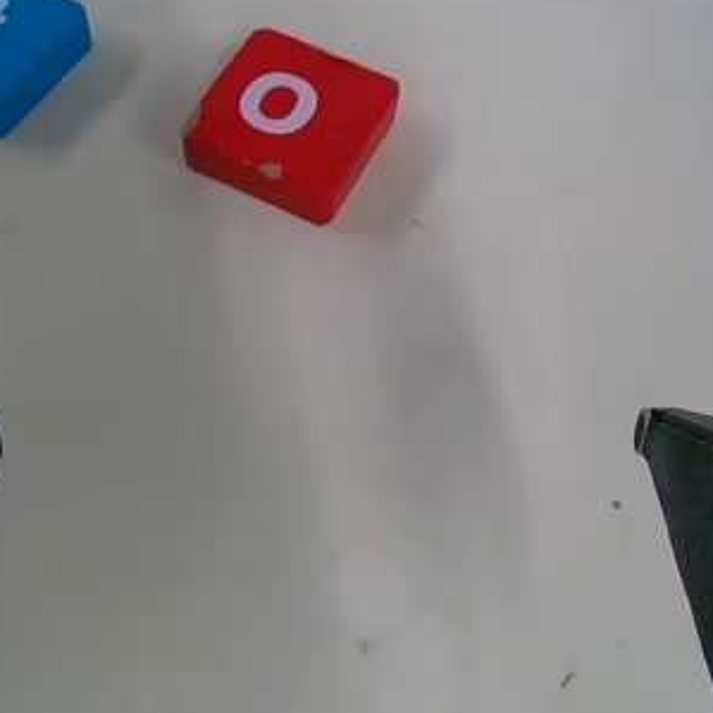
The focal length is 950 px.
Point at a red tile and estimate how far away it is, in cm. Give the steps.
Location: (294, 118)
Edge pixels: (210, 86), (370, 159)
Apparent size = √((370 − 210)² + (159 − 86)²) = 176 px
Actual size ≈ 3.4 cm
Depth = focal length × actual size / apparent size = 950 × 3.4 / 176 = 18.4 cm
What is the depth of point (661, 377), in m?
0.164
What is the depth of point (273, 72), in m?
0.183
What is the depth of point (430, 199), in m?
0.182
